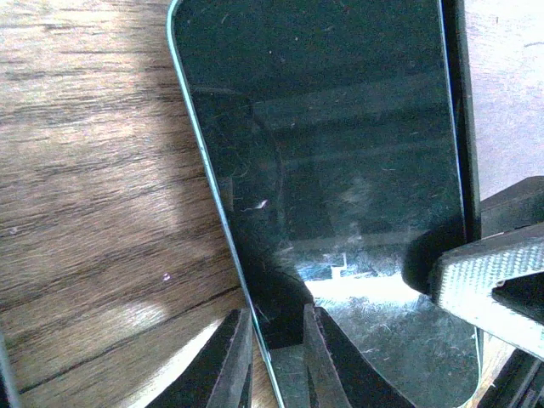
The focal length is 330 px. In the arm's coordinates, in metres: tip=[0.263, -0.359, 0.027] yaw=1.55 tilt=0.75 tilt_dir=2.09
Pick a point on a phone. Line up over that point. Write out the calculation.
Phone: at (329, 114)
Spot straight below the gripper: (269, 324)
Offset right in the image ≈ 0.011 m
Offset up in the image ≈ 0.059 m
Image right, in the arm's axes = (cos(yaw), sin(yaw)) = (cos(1.55), sin(1.55)) = (0.021, 1.000)
Image up, in the arm's axes = (-sin(yaw), cos(yaw)) = (-1.000, 0.021)
Move = offset right × image right + offset up × image up = 0.011 × (0.021, 1.000) + 0.059 × (-1.000, 0.021) = (-0.059, 0.012) m
Target = tip + move = (0.263, -0.359) + (-0.059, 0.012) = (0.204, -0.347) m
Length of the move = √((-0.059)² + 0.012²) = 0.060 m
Lined up already (within 0.02 m)? 0.060 ≥ 0.02, so no
